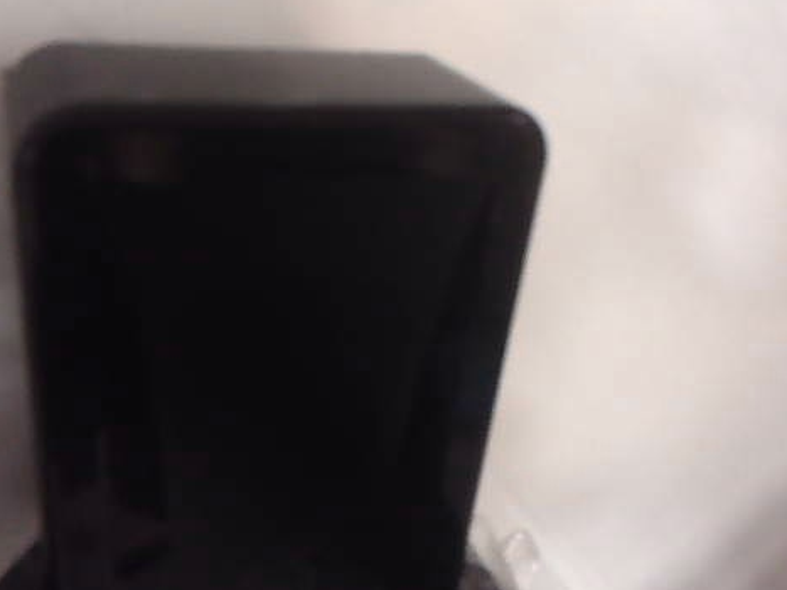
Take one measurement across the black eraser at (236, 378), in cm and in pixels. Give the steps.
Actual size ≈ 4.9 cm
Endpoints: (34, 377), (497, 381)
Size in the image = √((497 − 34)² + (381 − 377)²) = 463 px
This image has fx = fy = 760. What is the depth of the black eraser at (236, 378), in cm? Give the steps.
Depth = focal length × actual size ÷ size in the image = 760 × 4.9 ÷ 463 = 8.0 cm
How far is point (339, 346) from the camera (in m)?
0.079
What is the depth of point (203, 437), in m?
0.079
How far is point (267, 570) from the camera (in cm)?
8.7
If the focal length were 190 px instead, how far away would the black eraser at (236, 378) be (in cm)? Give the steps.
Depth = focal length × actual size ÷ size in the image = 190 × 4.9 ÷ 463 = 2.0 cm
